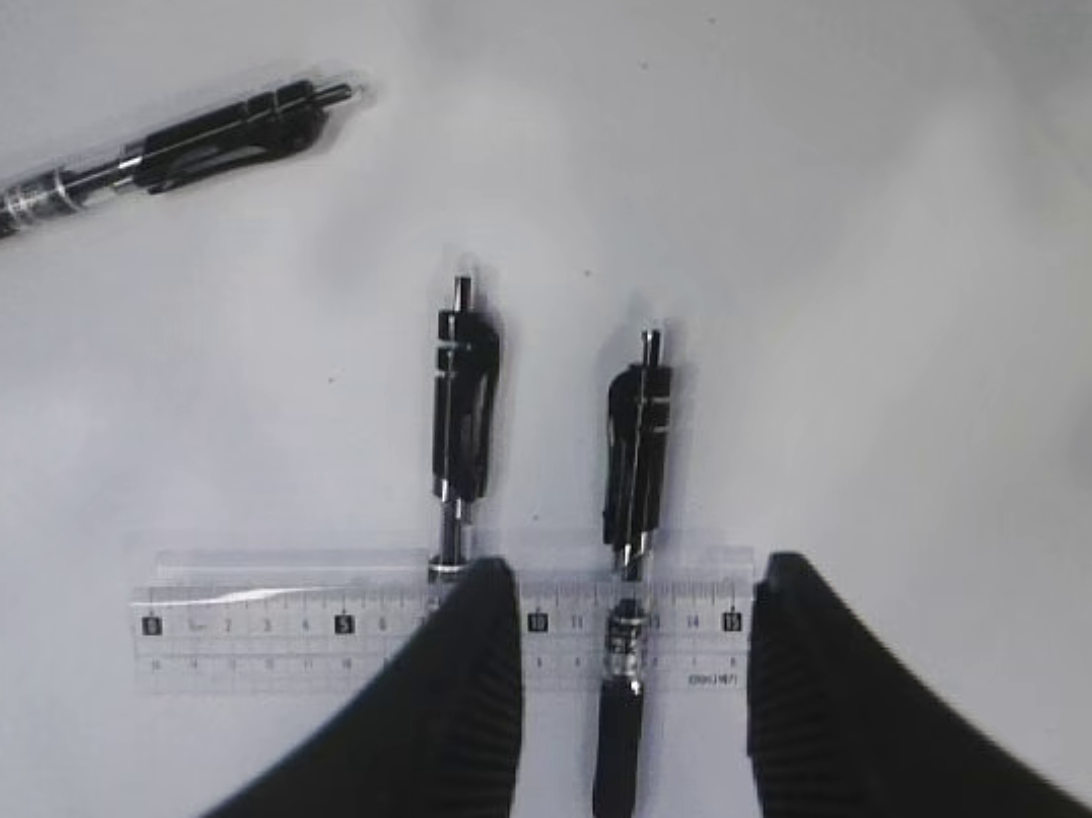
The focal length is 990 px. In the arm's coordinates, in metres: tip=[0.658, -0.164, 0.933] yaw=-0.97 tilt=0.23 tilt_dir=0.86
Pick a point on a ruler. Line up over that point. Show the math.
Ruler: pixel (228, 626)
Where the gripper would land: (652, 370)
Gap right in the picture ≈ -0.112 m
Gap up in the picture ≈ -0.069 m
Picture right, in the arm's axes = (cos(yaw), sin(yaw)) = (cos(-0.97), sin(-0.97)) = (0.565, -0.825)
Picture up, in the arm's axes = (-sin(yaw), cos(yaw)) = (0.825, 0.565)
Move = gap right × picture right + gap up × picture up = -0.112 × (0.565, -0.825) + (-0.069) × (0.825, 0.565) = (-0.120, 0.053) m
New position = tip + move = (0.658, -0.164) + (-0.120, 0.053) = (0.538, -0.111) m
Length of the move = √((-0.120)² + 0.053²) = 0.131 m
Already lined up (within 0.02 m)? 0.131 ≥ 0.02, so no
